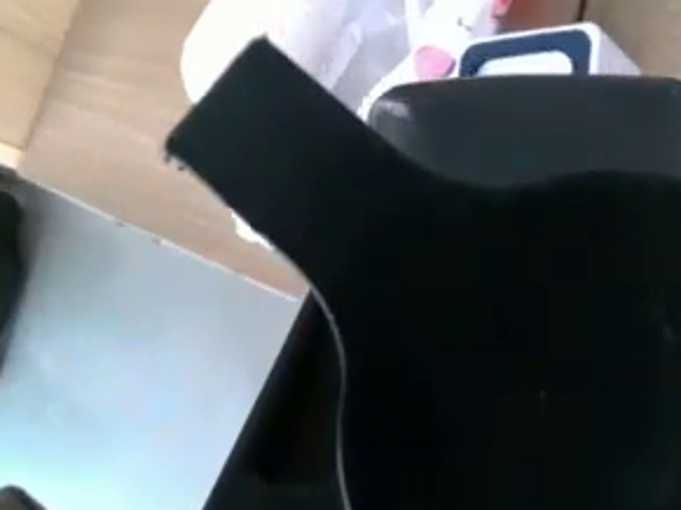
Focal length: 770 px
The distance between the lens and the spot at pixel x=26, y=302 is 2.4 m.
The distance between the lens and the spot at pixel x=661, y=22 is 0.4 m.
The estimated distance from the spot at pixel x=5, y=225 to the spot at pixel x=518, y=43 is 2.3 m.
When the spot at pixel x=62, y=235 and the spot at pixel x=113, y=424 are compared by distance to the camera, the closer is the spot at pixel x=113, y=424.
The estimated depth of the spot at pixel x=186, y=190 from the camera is 0.7 m.
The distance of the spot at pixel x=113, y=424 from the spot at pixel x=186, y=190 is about 1.4 m.
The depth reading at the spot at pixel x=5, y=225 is 2.4 m.
